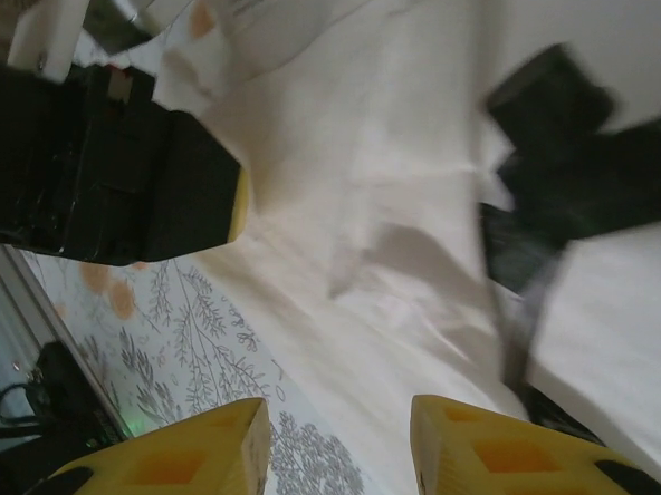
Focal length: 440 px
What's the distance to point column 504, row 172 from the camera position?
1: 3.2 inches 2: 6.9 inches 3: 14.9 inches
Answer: 2: 6.9 inches
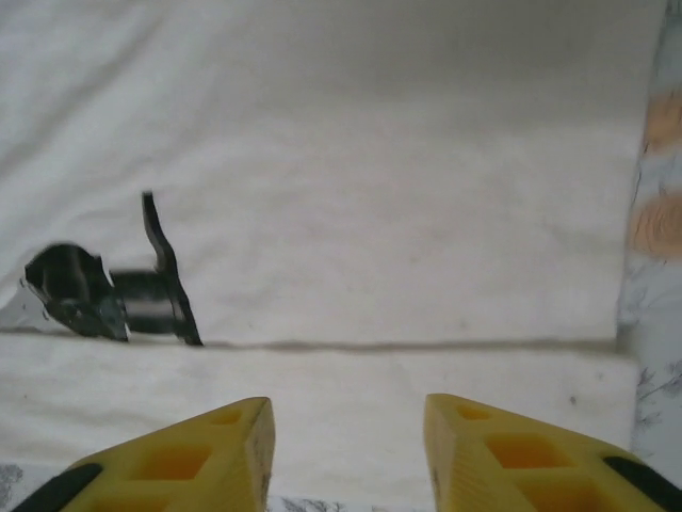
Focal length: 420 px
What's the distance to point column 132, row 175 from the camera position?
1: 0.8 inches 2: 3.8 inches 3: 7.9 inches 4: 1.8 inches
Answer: 3: 7.9 inches
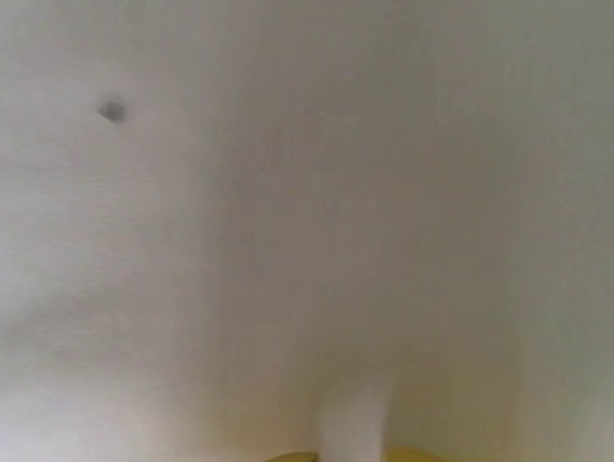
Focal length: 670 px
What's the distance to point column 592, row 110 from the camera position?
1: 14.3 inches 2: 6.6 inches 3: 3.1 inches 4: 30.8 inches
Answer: 3: 3.1 inches
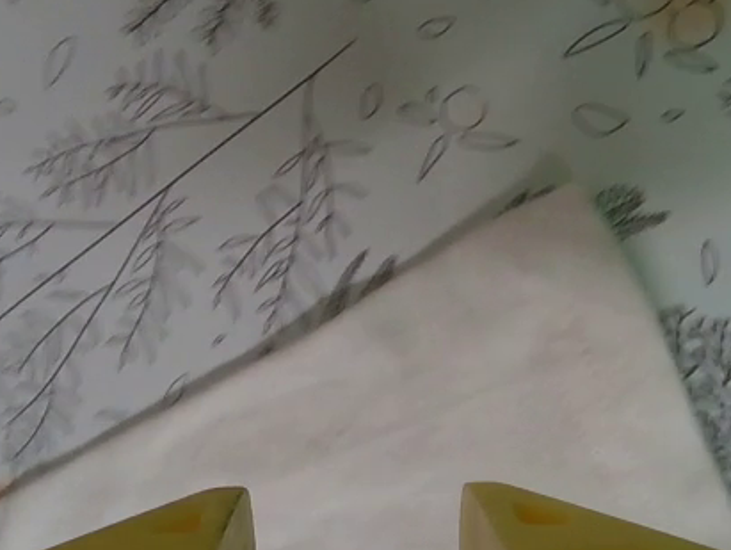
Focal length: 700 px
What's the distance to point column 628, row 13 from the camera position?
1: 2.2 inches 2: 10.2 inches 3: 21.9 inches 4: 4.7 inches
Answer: 4: 4.7 inches
